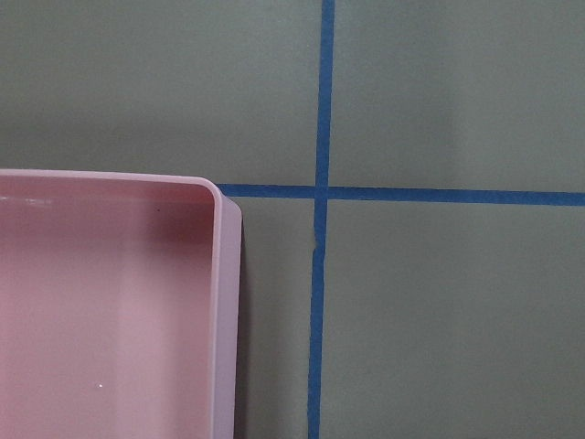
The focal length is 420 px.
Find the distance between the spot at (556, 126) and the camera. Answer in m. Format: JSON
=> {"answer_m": 0.326}
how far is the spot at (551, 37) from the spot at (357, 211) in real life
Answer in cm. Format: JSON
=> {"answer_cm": 20.2}
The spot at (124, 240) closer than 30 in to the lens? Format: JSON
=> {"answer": true}
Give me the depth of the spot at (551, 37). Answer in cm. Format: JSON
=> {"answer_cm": 32.7}
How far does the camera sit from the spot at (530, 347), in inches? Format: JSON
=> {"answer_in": 12.9}
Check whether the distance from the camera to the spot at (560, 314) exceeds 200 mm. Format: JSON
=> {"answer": true}
